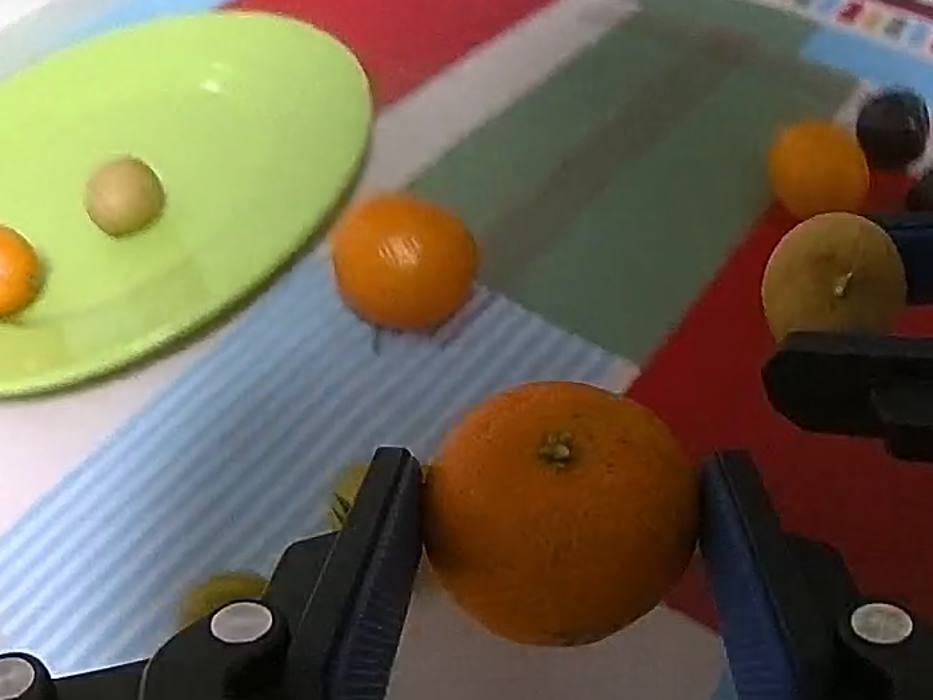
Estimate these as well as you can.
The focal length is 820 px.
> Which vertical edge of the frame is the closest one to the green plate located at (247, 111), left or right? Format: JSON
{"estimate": "left"}
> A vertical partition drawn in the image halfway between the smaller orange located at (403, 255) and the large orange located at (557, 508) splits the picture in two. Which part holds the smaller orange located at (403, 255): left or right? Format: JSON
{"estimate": "left"}
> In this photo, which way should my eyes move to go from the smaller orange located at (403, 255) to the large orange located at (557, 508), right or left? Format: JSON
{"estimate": "right"}
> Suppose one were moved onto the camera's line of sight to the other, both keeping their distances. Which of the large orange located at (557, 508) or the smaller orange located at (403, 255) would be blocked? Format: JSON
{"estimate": "the smaller orange"}
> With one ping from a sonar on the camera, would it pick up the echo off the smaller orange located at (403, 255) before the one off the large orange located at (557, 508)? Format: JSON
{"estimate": "no"}
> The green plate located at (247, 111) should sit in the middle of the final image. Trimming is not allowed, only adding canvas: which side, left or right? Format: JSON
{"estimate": "left"}
